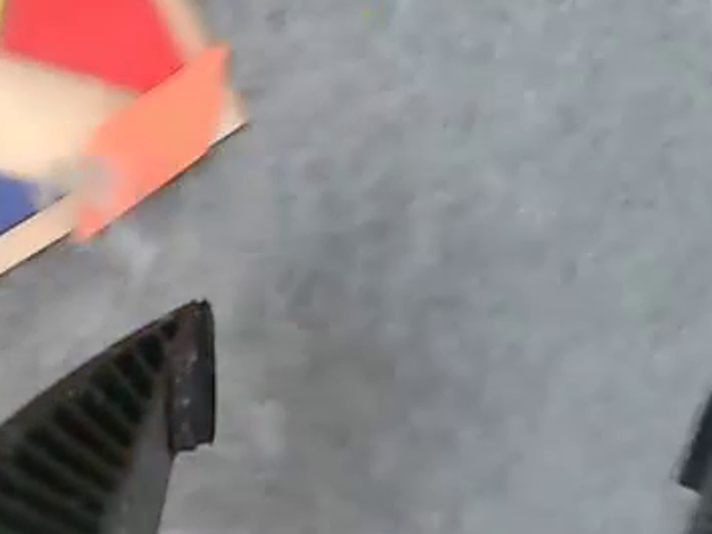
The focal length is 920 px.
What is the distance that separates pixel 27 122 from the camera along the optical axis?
27.5cm

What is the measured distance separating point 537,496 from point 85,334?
0.233 m

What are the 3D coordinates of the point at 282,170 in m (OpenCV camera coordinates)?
(-0.027, -0.035, 0.333)

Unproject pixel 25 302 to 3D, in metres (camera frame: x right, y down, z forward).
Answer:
(-0.107, 0.012, 0.291)

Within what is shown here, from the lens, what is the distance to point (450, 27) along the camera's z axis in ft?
1.177

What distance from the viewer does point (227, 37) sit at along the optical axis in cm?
30.9

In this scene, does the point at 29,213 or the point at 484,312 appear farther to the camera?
the point at 484,312

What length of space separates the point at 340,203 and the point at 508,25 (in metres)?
0.103

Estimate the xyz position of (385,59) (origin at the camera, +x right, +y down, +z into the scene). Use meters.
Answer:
(0.011, -0.078, 0.346)

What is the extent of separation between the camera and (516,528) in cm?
43.8

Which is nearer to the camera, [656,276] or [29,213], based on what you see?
[29,213]

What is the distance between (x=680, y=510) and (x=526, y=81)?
9.67 inches

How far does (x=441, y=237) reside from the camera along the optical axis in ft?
1.244

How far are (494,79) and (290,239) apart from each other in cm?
11.0

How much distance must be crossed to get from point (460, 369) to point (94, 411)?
0.305 metres

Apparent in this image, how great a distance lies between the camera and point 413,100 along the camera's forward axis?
357 millimetres

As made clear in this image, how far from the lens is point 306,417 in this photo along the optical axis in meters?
0.362

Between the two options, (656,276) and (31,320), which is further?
(656,276)

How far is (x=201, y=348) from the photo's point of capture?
0.123 meters

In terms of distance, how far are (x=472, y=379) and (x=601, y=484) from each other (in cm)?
10.4

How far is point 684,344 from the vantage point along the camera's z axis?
475 millimetres
